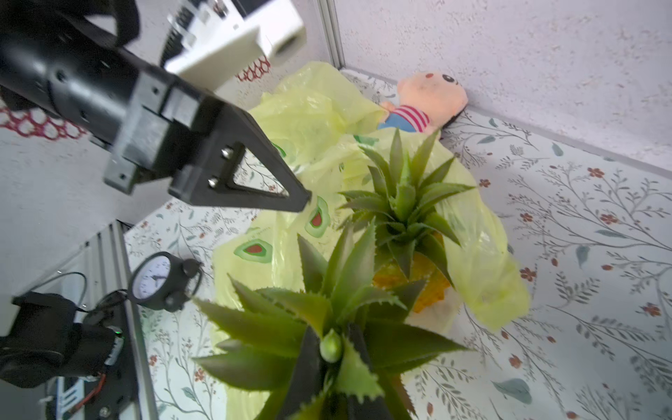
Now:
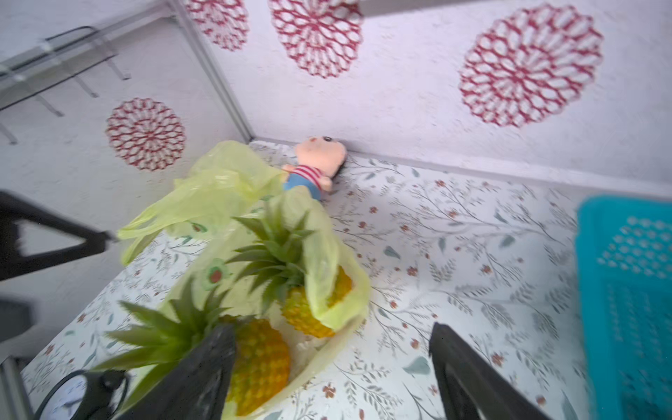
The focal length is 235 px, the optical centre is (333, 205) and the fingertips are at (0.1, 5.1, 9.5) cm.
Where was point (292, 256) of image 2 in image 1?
[420, 214]
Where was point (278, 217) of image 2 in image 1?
[422, 159]
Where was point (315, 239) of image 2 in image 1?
[465, 200]
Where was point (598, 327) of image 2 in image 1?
out of view
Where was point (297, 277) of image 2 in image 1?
[415, 244]
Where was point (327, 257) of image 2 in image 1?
[488, 229]
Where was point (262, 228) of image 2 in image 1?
[390, 170]
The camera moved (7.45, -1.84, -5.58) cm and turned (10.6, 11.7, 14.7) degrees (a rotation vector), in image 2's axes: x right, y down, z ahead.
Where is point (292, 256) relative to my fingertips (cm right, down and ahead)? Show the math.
In image 1: (420, 214)
Lens distortion: small
With the camera's turn undone = (420, 214) rotated by (-10.6, -11.7, -14.7) degrees = (375, 241)
Parallax in x = 375 - 292 = 83 px
Pixels from centre = 375 - 333 = 42 px
Depth = (focal length · move right - pixels from centre · move ahead) / parallax = (235 · 7.45 - 42 · (-5.58)) / 83 = (1750.75 - (-234.36)) / 83 = 1985.11 / 83 = 23.9 cm
Right of the camera ≈ -4.1 cm
Down from the camera ≈ 4.8 cm
From the fingertips = (right, down, depth) - fingertips = (-4.1, 4.8, 23.9) - (0.1, 5.1, 9.5) = (-4.2, -0.3, 14.4) cm
Would the fingertips close on that exact spot? no
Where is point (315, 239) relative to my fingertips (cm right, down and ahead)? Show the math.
In image 1: (465, 200)
Lens distortion: small
With the camera's turn undone = (465, 200) rotated by (-10.6, -11.7, -14.7) degrees = (408, 217)
Parallax in x = 408 - 315 = 93 px
Pixels from centre = 408 - 333 = 75 px
Depth = (focal length · move right - pixels from centre · move ahead) / parallax = (235 · 7.45 - 75 · (-5.58)) / 93 = (1750.75 - (-418.5)) / 93 = 2169.25 / 93 = 23.3 cm
Right of the camera ≈ -1.7 cm
Down from the camera ≈ 3.1 cm
From the fingertips = (right, down, depth) - fingertips = (-1.7, 3.1, 23.3) - (0.1, 5.1, 9.5) = (-1.8, -2.0, 13.8) cm
Would the fingertips close on that exact spot? no
